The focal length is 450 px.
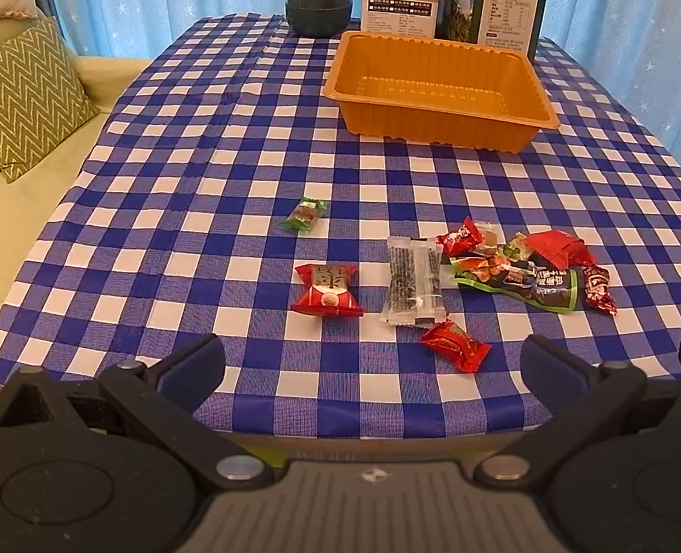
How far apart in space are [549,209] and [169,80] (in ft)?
1.912

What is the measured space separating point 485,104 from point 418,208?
0.264 meters

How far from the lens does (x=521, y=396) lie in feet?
0.977

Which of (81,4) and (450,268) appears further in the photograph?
(81,4)

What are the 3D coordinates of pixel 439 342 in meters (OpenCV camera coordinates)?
(0.073, 0.050, 0.330)

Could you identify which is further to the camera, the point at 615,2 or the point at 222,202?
the point at 615,2

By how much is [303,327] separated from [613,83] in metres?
1.046

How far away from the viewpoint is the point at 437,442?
28.7 centimetres

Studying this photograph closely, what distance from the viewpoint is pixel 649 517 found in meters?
0.044

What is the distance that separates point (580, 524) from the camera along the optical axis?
1.82 inches

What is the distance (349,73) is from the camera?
563mm

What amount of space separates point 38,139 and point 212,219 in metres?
1.014

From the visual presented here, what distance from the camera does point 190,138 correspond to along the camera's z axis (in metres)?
0.522

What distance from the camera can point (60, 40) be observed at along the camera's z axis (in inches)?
42.72

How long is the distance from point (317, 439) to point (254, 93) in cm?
49.5

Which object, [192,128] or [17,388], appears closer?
[17,388]

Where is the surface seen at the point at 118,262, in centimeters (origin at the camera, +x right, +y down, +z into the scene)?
(-20.8, -0.9, 39.0)

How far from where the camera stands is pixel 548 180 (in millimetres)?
488

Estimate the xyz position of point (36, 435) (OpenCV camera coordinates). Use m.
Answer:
(-0.054, 0.029, 0.063)

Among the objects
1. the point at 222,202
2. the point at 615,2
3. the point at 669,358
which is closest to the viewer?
the point at 669,358

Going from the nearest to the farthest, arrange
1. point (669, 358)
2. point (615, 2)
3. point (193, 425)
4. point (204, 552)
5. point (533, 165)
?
point (204, 552)
point (193, 425)
point (669, 358)
point (533, 165)
point (615, 2)

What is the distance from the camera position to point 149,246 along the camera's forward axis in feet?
1.323

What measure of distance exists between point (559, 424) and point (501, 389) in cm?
25.8
